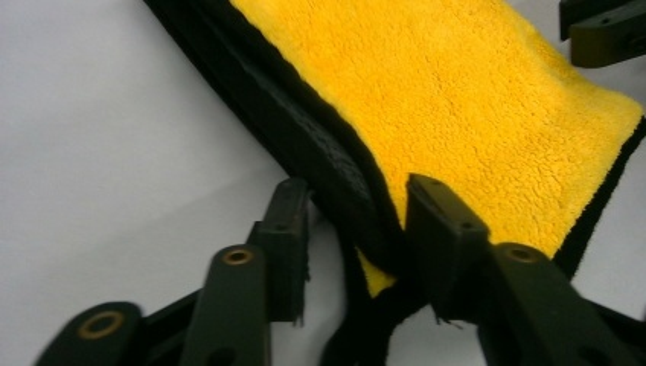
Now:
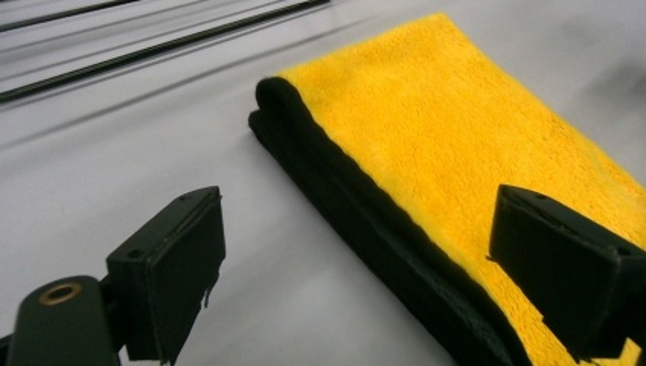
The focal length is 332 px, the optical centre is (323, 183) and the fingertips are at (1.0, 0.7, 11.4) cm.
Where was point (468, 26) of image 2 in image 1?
out of view
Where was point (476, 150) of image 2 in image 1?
[385, 15]
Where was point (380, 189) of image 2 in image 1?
[262, 39]
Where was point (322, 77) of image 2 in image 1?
out of view
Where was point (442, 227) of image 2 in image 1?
[328, 85]
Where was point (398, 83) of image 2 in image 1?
out of view
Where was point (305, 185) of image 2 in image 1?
[182, 39]
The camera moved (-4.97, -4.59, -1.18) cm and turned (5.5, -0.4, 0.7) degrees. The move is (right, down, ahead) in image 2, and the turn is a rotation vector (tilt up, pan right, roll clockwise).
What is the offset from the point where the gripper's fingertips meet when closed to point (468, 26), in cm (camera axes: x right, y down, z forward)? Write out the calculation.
In image 1: out of view, so can't triangulate
Depth by eye ≈ 24.6 cm
Right of the camera = (x − centre x) × depth ÷ focal length = (468 − 323) × 24.6 ÷ 332 = 10.7 cm
Down from the camera = (y − centre y) × depth ÷ focal length = (26 − 183) × 24.6 ÷ 332 = -11.6 cm
From the fingertips = (right, down, depth) − fingertips = (10.7, -11.6, 24.6) − (1.0, 0.7, 11.4) = (9.7, -12.3, 13.2) cm
Between the fingers? no
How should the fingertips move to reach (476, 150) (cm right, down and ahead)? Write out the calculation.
In image 1: (385, 15)
Lens distortion: small
With the camera's turn undone = (385, 15) rotated by (-5.5, 0.4, -0.7) degrees = (383, 52)
Parallax in y = 52 − 150 = -98 px
Pixels from centre = 52 − 183 = -131 px
Depth = (focal length × move down − pixels from centre × move ahead) ÷ parallax = (332 × (-4.59) − (-131) × (-1.18)) ÷ (-98) = (-1523.88 − 154.58) ÷ (-98) = -1678.46 ÷ (-98) = 17.1 cm
Right of the camera = (x − centre x) × depth ÷ focal length = (476 − 323) × 17.1 ÷ 332 = 7.9 cm
Down from the camera = (y − centre y) × depth ÷ focal length = (150 − 183) × 17.1 ÷ 332 = -1.7 cm
From the fingertips = (right, down, depth) − fingertips = (7.9, -1.7, 17.1) − (1.0, 0.7, 11.4) = (6.9, -2.4, 5.7) cm
Between the fingers? no
